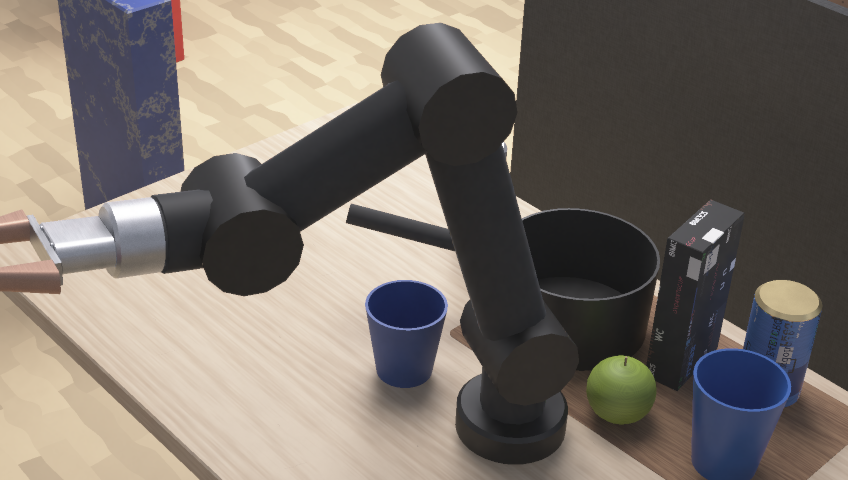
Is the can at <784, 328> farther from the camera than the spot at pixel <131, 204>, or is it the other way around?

can at <784, 328>

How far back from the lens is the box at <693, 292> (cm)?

132

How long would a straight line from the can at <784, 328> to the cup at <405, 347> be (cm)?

37

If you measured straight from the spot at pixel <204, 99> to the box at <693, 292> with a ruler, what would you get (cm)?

212

